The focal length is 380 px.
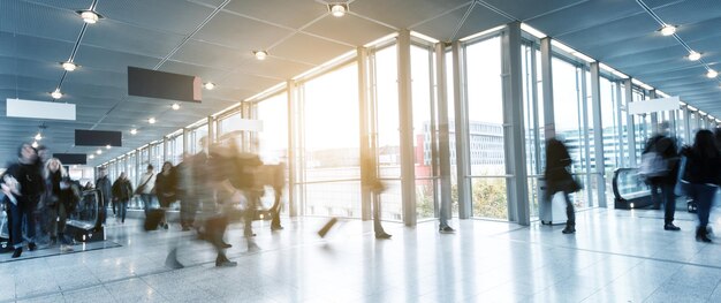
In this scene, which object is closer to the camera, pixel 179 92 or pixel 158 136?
pixel 179 92

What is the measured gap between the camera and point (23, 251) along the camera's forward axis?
18.8 ft

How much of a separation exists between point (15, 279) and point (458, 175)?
23.2 feet

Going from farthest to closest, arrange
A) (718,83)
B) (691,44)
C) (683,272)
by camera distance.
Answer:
1. (718,83)
2. (691,44)
3. (683,272)

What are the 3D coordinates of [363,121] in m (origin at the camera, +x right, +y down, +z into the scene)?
(0.06, -0.66, 8.29)

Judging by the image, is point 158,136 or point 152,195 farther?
point 158,136

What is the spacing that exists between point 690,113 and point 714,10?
15037 mm

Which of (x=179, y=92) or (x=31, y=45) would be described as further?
(x=31, y=45)

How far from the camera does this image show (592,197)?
362 inches

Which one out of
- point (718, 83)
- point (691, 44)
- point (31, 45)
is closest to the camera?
point (31, 45)

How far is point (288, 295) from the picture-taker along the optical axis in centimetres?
321

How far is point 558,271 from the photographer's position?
3.63 meters

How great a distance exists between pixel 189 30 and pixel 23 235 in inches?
168

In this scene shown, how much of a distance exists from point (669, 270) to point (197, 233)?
16.1 feet

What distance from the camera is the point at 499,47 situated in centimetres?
772

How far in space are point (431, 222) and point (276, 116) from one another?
6598 millimetres

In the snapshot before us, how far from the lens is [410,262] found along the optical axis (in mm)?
4219

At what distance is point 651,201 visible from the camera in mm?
8859

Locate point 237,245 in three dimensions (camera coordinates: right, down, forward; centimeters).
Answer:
(-185, 142, 567)

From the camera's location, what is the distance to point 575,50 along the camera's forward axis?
8.53 meters

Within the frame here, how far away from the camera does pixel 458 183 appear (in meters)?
7.96

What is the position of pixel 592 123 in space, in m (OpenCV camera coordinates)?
(5.80, -0.69, 9.42)

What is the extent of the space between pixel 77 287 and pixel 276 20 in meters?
4.63
